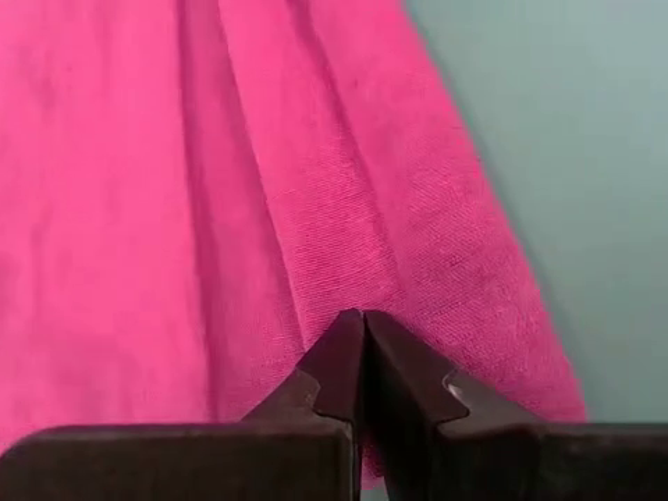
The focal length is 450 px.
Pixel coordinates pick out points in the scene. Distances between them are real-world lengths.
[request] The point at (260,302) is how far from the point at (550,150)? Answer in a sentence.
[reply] Taking depth into account, the point at (550,150) and the point at (260,302) are 90 millimeters apart.
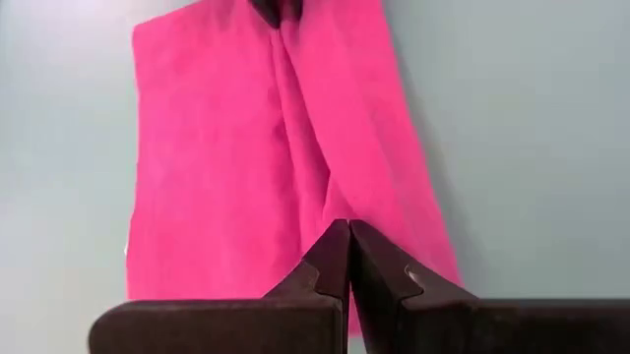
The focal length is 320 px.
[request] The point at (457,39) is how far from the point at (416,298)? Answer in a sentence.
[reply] Taking depth into account, the point at (416,298) and the point at (457,39) are 146 millimeters apart.
